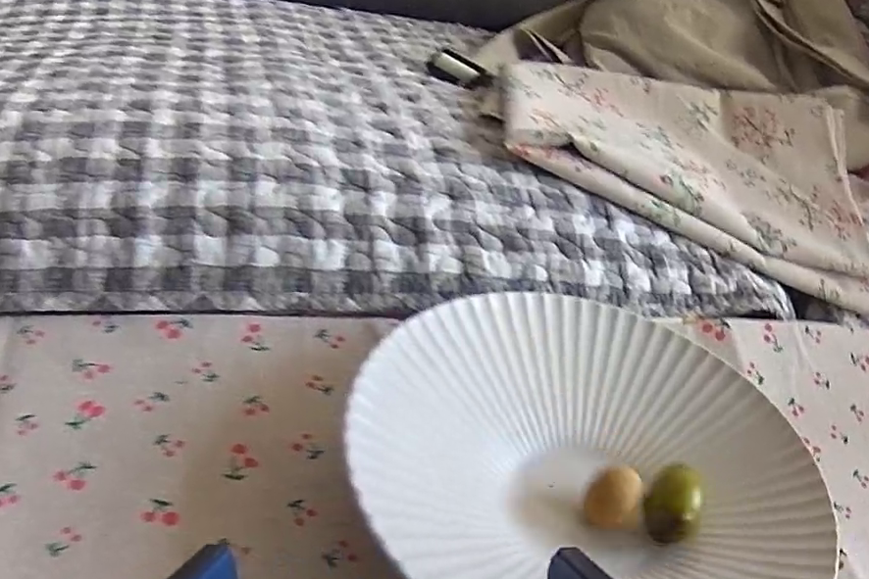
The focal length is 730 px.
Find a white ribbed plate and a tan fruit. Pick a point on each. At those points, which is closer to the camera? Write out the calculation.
White ribbed plate: at (501, 377), depth ≈ 33.1 cm
Tan fruit: at (611, 497), depth ≈ 29.4 cm
Comparison: 29.4 < 33.1
Closer: tan fruit
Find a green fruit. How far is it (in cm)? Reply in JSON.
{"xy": [675, 502], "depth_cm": 28.2}
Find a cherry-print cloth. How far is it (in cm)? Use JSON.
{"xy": [11, 465], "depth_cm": 27.8}
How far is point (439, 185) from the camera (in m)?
0.409
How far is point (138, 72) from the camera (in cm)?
45.5
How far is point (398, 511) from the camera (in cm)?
25.1
